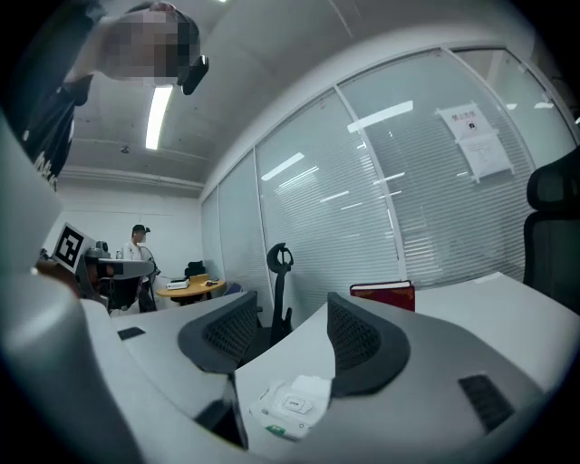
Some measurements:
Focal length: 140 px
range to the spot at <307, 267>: 1.00 m
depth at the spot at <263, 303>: 1.35 m
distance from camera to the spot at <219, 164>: 2.16 m
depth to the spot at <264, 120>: 1.40 m
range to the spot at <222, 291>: 2.04 m
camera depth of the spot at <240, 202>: 1.63 m
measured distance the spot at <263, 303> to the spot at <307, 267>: 0.75 m
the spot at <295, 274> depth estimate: 1.07 m
